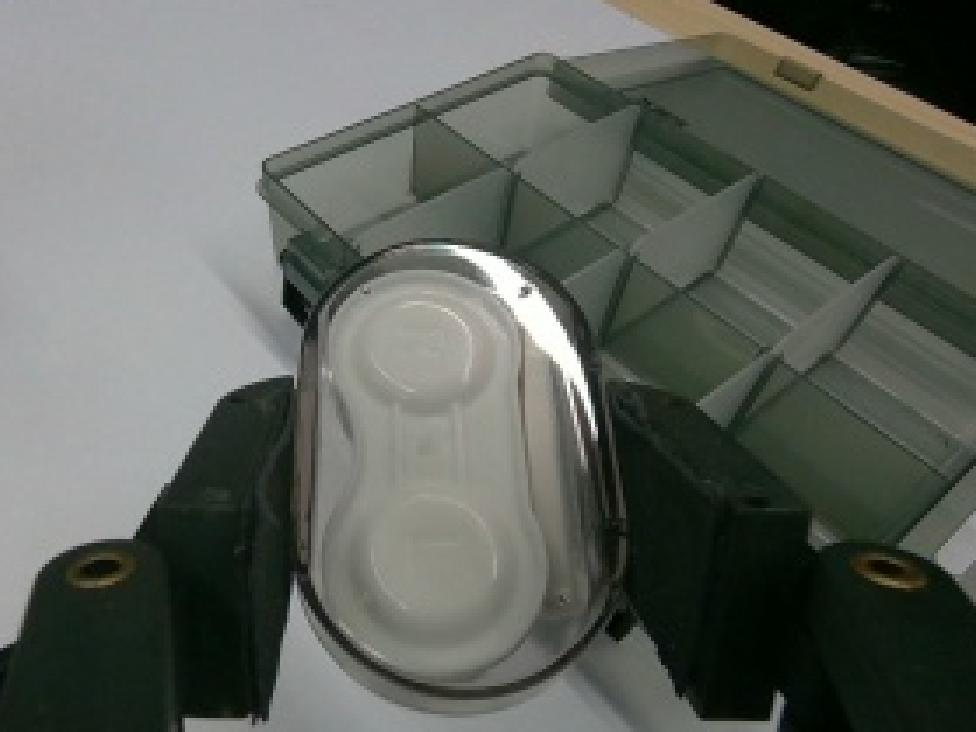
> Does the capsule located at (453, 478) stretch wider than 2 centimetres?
yep
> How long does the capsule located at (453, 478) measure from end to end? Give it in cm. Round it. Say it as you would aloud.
five centimetres
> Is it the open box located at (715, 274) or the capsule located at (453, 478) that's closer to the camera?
the capsule
